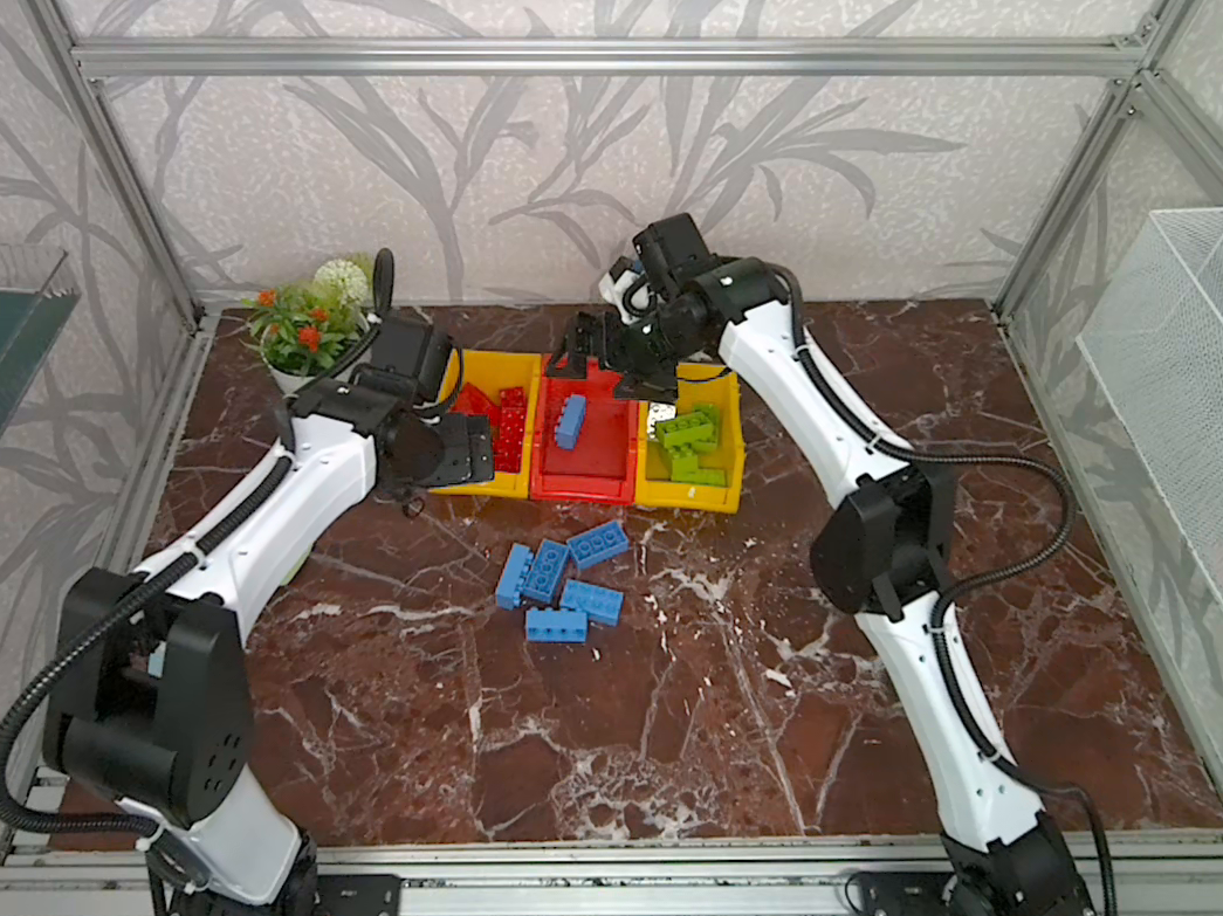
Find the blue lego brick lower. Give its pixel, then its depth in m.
(556, 625), 0.906 m
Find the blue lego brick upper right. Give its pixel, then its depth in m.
(595, 548), 0.966 m
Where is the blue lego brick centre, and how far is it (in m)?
(603, 605), 0.932 m
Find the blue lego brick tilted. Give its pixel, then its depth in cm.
(540, 579), 94.4 cm
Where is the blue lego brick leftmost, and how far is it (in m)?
(519, 556), 0.951 m
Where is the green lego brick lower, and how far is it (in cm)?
(689, 435), 104.3 cm
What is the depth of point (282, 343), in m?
0.983
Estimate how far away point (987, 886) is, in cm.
65.9
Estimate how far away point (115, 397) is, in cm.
109.0
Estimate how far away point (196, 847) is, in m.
0.540
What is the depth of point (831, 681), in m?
0.893
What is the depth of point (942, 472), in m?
0.643
